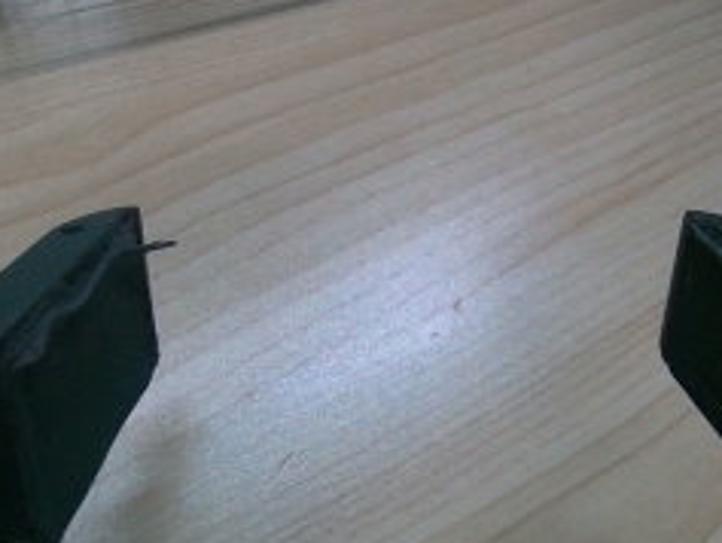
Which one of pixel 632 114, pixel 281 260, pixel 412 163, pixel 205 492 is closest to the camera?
pixel 205 492

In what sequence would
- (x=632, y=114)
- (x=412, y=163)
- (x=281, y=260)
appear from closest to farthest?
1. (x=281, y=260)
2. (x=412, y=163)
3. (x=632, y=114)

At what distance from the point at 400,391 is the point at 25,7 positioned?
139 millimetres

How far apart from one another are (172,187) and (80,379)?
7.8 cm

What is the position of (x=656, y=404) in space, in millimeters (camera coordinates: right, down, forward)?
(64, 29, 142)

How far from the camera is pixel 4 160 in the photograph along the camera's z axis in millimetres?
147

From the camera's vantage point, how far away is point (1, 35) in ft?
0.545

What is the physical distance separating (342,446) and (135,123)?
9.1cm

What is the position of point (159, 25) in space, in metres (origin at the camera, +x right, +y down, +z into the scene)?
(-0.054, -0.066, 0.176)

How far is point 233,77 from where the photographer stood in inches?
6.74

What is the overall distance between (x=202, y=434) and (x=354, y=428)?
0.029 metres

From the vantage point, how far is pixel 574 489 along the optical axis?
0.130 m

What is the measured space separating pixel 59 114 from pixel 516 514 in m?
0.134

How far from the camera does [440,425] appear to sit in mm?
132

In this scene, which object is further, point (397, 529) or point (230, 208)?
point (230, 208)

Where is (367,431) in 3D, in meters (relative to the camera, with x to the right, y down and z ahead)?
(0.001, 0.031, 0.129)

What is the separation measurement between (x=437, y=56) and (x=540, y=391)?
0.101 metres

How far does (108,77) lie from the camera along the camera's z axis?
16.4 cm

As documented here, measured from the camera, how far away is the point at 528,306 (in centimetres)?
15.0

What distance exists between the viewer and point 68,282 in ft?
0.263

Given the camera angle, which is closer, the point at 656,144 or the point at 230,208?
the point at 230,208

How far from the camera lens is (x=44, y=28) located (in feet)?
0.555

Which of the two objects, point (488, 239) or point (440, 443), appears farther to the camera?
point (488, 239)
